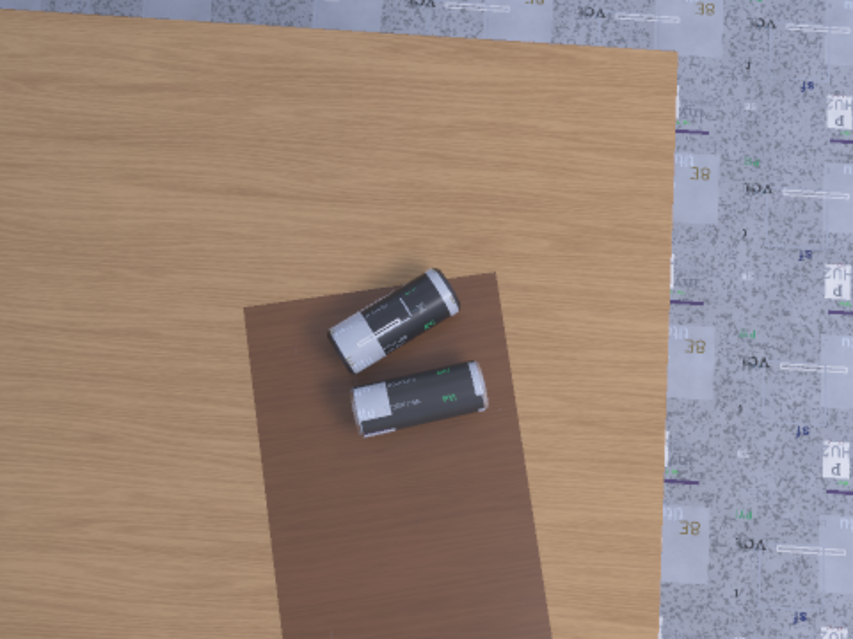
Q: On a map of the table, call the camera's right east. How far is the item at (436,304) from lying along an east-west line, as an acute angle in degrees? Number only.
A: 31
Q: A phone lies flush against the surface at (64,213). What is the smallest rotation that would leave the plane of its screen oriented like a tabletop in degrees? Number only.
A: 0
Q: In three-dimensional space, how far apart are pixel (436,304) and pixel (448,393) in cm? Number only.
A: 9
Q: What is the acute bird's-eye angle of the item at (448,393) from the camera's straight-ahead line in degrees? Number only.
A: 79
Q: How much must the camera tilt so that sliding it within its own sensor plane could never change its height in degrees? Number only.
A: 8
